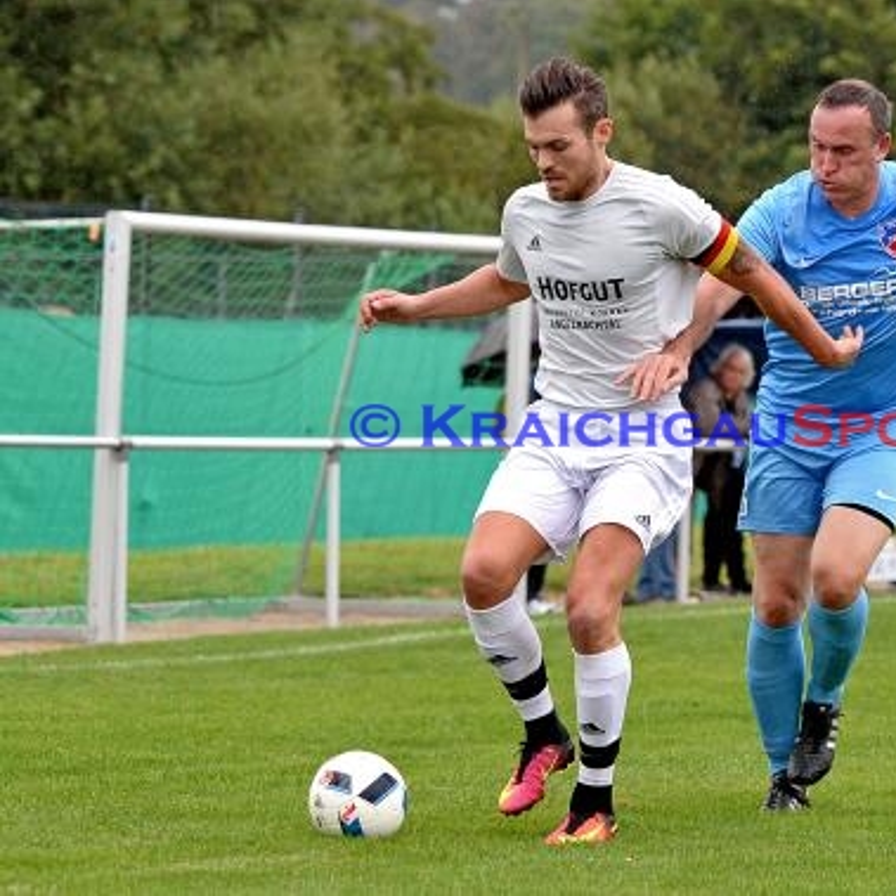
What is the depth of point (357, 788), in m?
8.195
